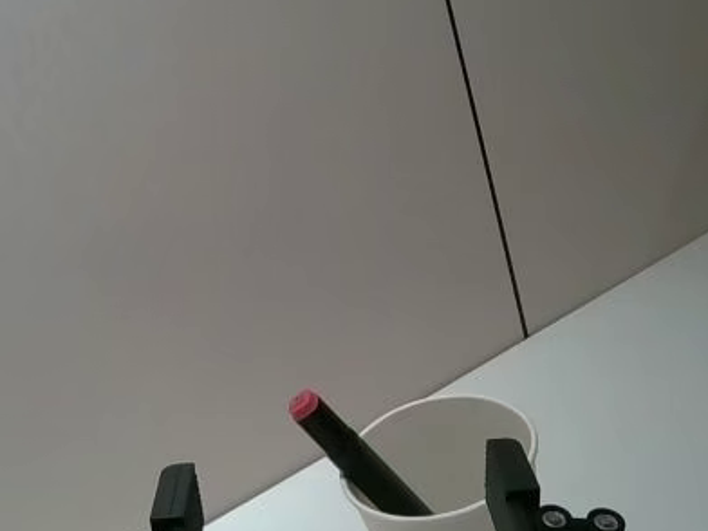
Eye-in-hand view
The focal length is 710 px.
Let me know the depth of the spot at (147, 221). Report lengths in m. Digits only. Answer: 0.444
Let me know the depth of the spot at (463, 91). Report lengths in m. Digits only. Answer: 0.546
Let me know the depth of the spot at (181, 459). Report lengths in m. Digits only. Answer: 0.484
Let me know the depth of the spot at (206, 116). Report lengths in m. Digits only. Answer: 0.451
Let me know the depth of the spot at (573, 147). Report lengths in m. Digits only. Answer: 0.612
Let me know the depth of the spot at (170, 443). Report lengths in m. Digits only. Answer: 0.479
